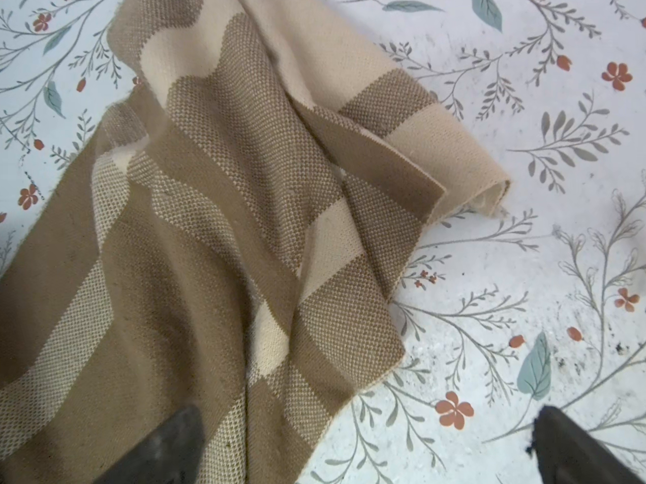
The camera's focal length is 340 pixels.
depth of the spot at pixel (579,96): 18 centimeters
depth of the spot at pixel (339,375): 19 centimeters
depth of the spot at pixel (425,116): 19 centimeters
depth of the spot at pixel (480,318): 18 centimeters
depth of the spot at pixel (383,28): 23 centimeters
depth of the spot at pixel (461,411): 18 centimeters
